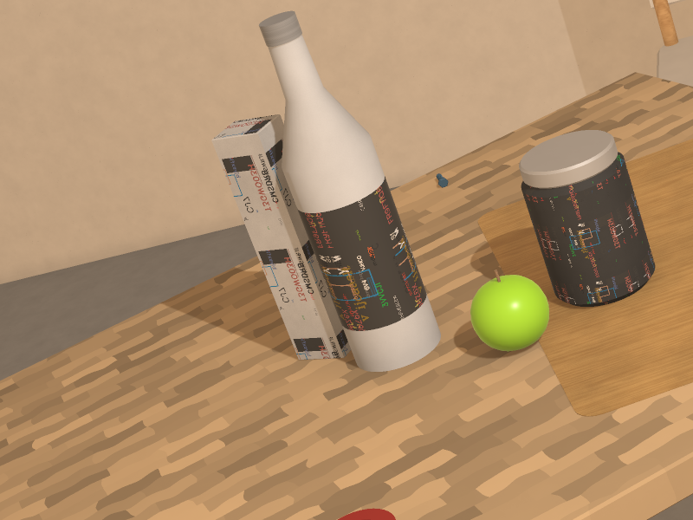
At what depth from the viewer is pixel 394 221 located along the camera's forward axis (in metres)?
1.256

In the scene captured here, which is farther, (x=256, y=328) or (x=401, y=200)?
(x=401, y=200)

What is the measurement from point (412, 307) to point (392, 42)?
2833 millimetres

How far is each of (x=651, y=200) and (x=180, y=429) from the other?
18.60 inches

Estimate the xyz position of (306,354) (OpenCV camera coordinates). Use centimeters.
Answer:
(-3.5, 8.3, 135.4)

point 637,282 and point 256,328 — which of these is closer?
point 637,282

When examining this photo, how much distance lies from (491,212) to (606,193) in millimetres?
300

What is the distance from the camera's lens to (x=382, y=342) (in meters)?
1.275

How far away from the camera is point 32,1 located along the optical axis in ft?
13.715

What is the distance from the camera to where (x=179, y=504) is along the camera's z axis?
1.201 meters

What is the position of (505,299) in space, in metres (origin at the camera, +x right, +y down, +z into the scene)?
(0.124, 0.031, 1.210)

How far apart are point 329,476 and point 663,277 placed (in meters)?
0.327

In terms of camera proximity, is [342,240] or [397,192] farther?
[397,192]

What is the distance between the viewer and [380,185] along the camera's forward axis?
1.242 m

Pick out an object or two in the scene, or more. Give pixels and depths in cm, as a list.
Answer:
- jar (586, 218): 122.3 cm

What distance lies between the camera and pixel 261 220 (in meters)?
1.300

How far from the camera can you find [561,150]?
124.9 cm

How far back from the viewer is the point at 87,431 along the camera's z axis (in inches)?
54.23
